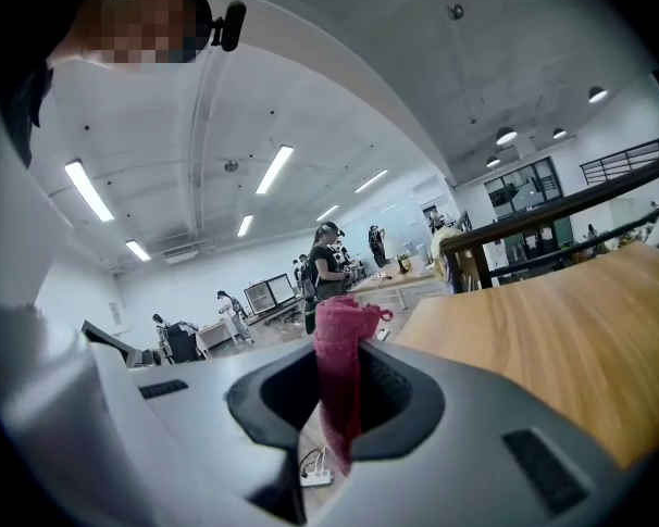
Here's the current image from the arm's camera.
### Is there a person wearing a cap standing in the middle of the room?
Yes, a person in a cap and dark top is standing there.

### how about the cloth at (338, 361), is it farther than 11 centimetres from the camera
no

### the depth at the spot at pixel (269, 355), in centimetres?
8 centimetres

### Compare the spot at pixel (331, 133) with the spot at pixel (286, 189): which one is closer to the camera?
the spot at pixel (331, 133)

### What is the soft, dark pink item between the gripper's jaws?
A cloth

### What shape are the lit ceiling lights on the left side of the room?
Long, thin rectangles

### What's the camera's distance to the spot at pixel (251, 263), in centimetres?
514 centimetres

